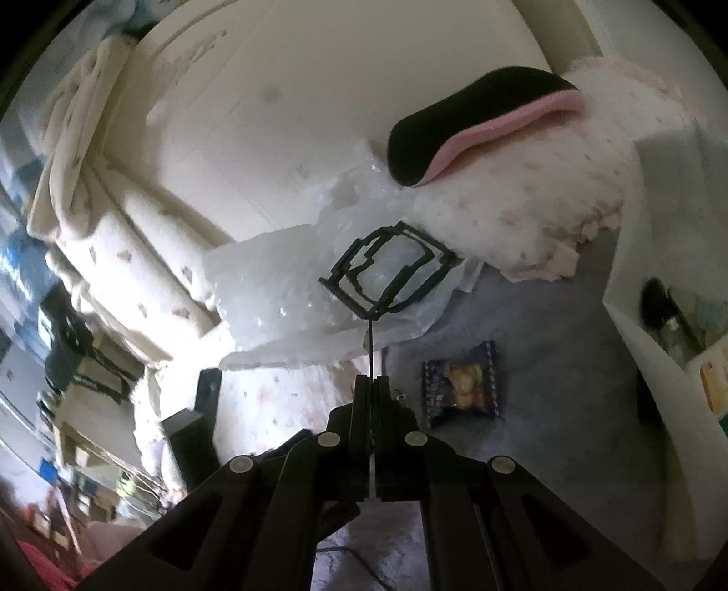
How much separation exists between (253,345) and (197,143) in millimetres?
447

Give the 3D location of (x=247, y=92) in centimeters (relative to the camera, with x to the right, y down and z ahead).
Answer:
(-24.1, -42.6, 38.0)

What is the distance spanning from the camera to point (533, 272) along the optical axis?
0.30 m

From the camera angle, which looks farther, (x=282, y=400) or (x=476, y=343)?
(x=282, y=400)

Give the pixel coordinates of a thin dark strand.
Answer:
(371,340)

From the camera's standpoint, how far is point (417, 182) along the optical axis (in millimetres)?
388

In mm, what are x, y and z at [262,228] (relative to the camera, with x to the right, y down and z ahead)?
(-243, -186, 572)

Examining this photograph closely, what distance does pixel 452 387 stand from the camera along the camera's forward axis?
0.850ft

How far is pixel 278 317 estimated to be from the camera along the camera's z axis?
0.36 metres

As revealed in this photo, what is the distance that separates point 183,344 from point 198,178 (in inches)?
16.32

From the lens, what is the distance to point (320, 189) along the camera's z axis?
49.5 cm

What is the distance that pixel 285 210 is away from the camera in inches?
21.93

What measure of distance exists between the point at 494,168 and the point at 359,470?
0.36m

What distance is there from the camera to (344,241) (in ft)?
1.35

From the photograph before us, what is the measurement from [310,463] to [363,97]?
0.59m

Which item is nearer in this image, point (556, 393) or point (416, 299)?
point (556, 393)

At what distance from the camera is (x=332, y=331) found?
0.34 meters

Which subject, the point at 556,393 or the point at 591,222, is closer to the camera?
the point at 556,393
